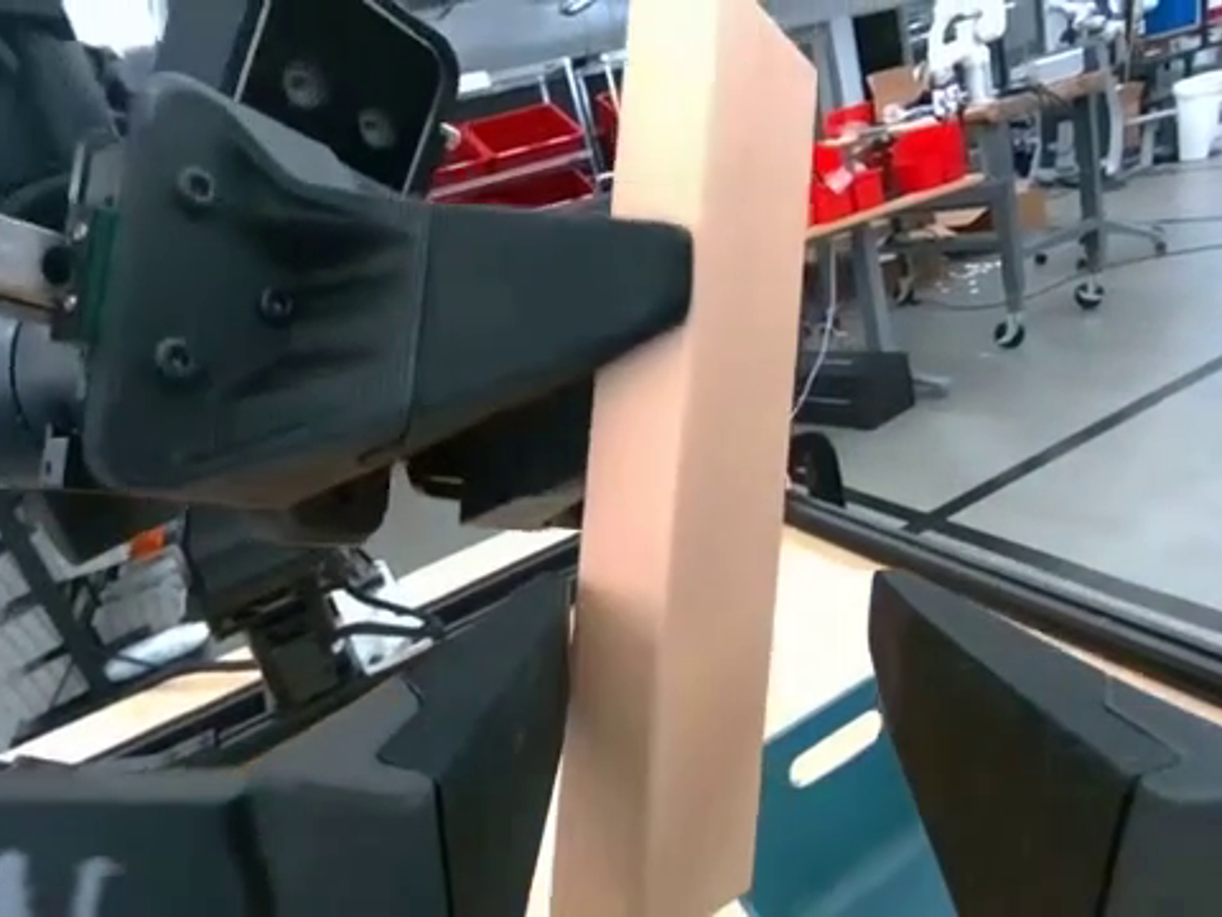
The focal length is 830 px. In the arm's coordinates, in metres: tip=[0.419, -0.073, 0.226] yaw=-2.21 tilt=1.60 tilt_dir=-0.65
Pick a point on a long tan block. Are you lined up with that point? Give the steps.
Long tan block: at (688, 454)
Where the gripper would land if it went straight down: (716, 601)
Error right in the picture ≈ 0.002 m
Error up in the picture ≈ -0.001 m
Picture right, in the arm's axes = (cos(yaw), sin(yaw)) = (cos(-2.21), sin(-2.21)) = (-0.597, -0.803)
Picture up, in the arm's axes = (-sin(yaw), cos(yaw)) = (0.803, -0.597)
Move = error right × picture right + error up × picture up = 0.002 × (-0.597, -0.803) + (-0.001) × (0.803, -0.597) = (-0.002, -0.001) m
New position = tip + move = (0.419, -0.073) + (-0.002, -0.001) = (0.417, -0.074) m
Length of the move = √((-0.002)² + (-0.001)²) = 0.002 m
Lined up (within 0.02 m)? 0.002 < 0.02, so yes
